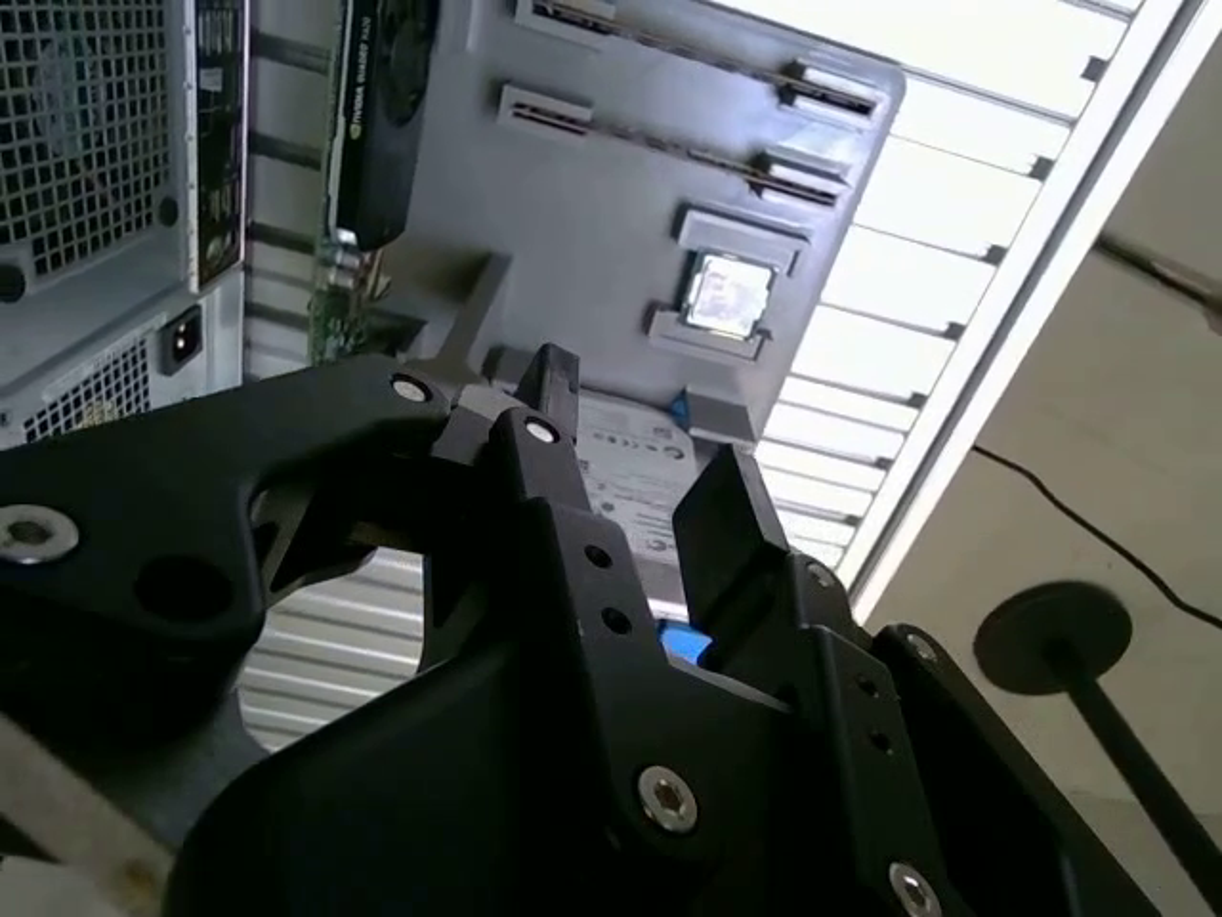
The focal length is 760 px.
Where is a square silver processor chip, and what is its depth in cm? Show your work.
Pixel: (728, 291)
Edges: (688, 285), (765, 306)
Span in pixels = √((765 - 688)² + (306 - 285)²) = 80 px
Real span ≈ 3.7 cm
Distance = focal length · real span / span in pixels = 760 · 3.7 / 80 = 35.1 cm
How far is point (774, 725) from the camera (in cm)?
8.6
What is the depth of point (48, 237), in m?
0.212
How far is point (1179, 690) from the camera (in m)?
1.627
